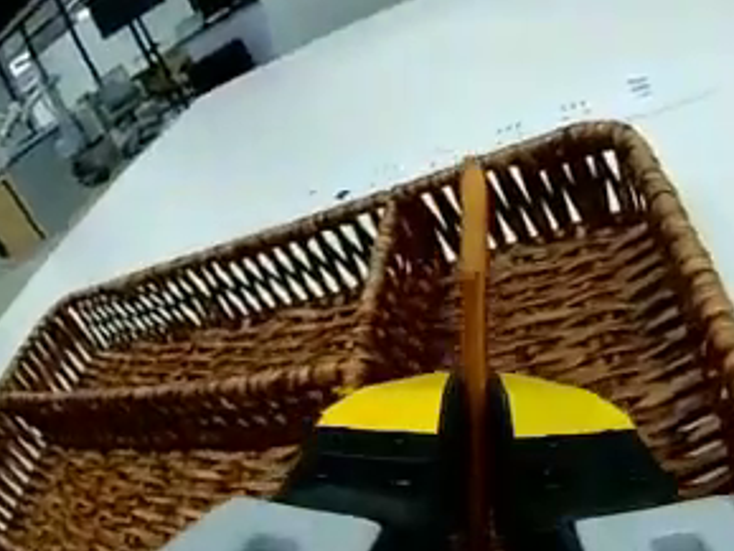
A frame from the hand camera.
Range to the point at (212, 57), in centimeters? 376.3 cm
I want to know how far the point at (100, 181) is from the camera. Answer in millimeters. 4665 mm
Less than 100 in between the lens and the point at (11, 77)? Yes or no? no
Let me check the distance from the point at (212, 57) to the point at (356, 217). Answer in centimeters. 407.1 cm
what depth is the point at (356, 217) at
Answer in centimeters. 21.7 cm
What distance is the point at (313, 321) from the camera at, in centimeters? 25.1 cm
